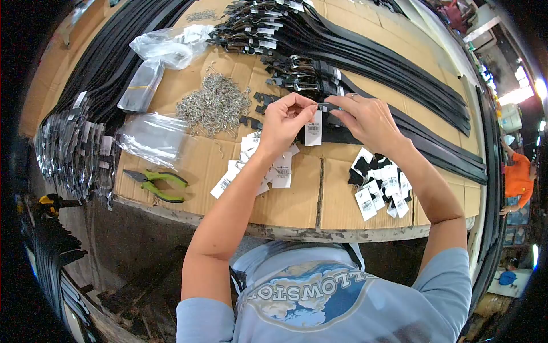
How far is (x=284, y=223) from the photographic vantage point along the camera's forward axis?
0.333m

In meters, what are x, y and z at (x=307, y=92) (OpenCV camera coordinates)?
(0.054, -0.175, 0.370)

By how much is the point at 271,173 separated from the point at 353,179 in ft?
0.608

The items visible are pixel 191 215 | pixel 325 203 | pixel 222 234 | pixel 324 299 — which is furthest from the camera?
pixel 325 203

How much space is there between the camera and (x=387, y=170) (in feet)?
1.223

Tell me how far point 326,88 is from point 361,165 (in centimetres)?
18.8

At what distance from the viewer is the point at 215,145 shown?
1.066 ft

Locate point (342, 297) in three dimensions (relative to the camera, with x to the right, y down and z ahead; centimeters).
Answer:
(8.5, 18.4, 19.2)

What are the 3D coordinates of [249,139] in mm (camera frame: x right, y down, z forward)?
(-67, -57, 330)

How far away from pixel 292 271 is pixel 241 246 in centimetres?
19.5

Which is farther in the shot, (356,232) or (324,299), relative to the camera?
(356,232)

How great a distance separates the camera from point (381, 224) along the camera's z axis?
365 millimetres

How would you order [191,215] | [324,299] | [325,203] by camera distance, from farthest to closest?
[325,203] → [191,215] → [324,299]

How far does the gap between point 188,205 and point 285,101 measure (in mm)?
262

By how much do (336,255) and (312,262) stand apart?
3.65 inches

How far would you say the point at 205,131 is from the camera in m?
0.318

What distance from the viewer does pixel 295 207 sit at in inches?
13.44

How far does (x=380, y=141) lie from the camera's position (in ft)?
0.757

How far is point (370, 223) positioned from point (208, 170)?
14.68 inches

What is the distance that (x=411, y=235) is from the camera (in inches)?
15.11

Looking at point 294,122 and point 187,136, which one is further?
point 187,136

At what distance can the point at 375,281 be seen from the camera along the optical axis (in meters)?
0.181

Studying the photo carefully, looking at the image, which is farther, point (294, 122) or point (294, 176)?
point (294, 176)
